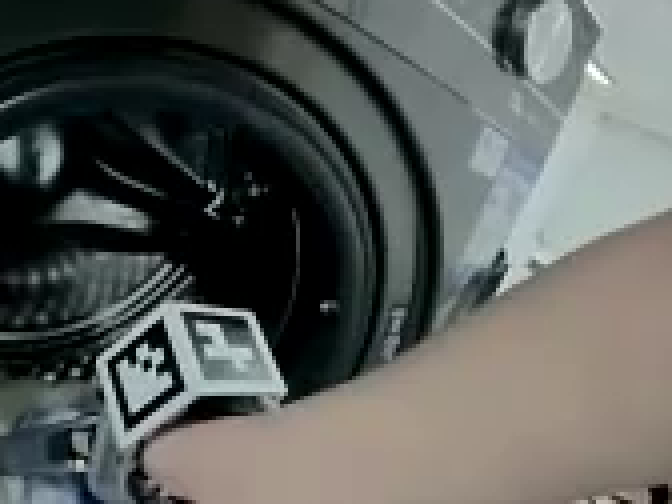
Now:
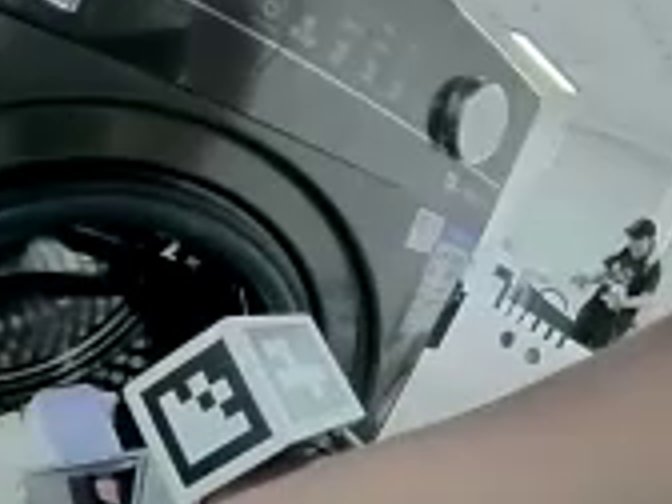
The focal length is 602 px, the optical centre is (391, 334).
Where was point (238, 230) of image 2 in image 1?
[299, 130]
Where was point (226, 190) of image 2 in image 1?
[289, 85]
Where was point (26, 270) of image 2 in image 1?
[66, 221]
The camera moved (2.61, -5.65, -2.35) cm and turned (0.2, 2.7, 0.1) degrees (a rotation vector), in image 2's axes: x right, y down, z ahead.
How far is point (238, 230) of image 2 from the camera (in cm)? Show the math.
In image 1: (299, 130)
Lens distortion: too large to triangulate
Depth ≈ 37.4 cm
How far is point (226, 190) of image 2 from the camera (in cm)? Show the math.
In image 1: (289, 85)
Lens distortion: too large to triangulate
Depth ≈ 35.0 cm
